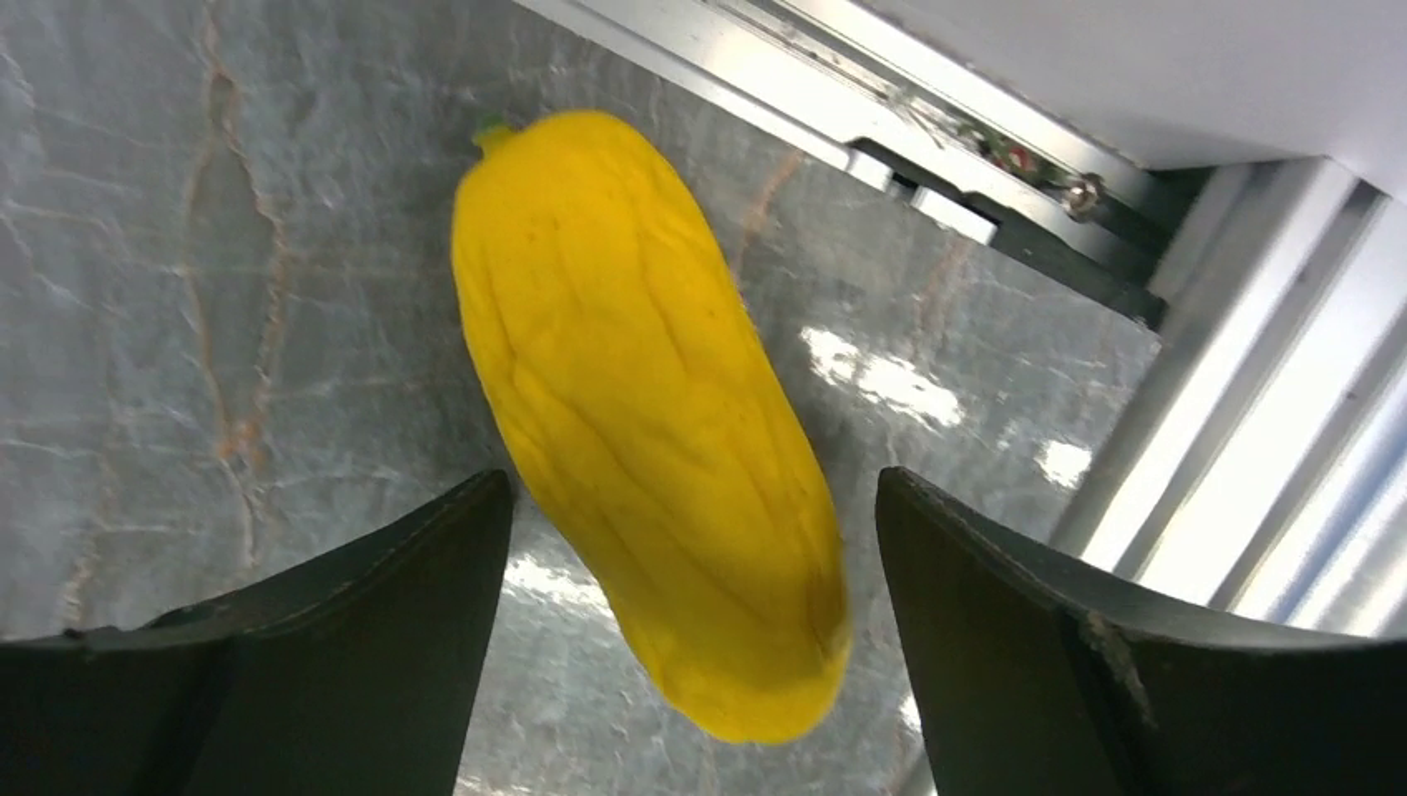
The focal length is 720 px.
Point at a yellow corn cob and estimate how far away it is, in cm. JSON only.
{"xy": [639, 400], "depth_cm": 10.8}
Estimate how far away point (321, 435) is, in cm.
14.7
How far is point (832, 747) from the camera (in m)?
0.181
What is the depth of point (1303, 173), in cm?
16.0
